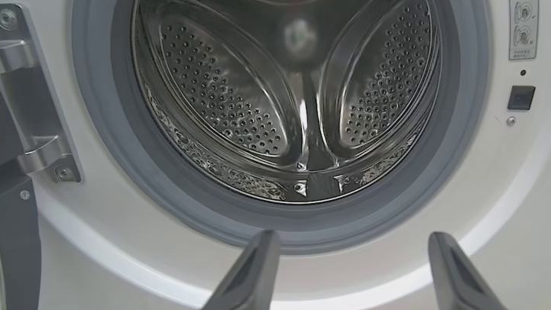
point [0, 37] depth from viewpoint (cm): 33
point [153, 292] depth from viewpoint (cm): 40
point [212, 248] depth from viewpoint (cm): 41
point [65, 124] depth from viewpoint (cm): 36
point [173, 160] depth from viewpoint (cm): 39
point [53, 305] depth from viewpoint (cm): 42
